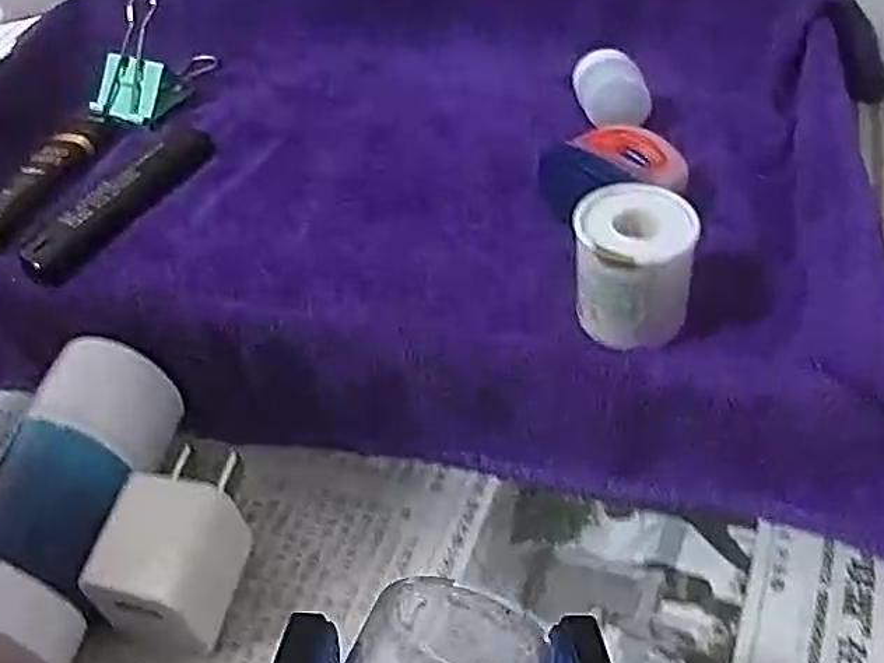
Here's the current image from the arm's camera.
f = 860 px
Operator: Tell me how wide the white charger is.
Robot: 0.031 m
Operator: Depth-wise, the white charger or the towel at pixel 358,281: which comes first?
Robot: the white charger
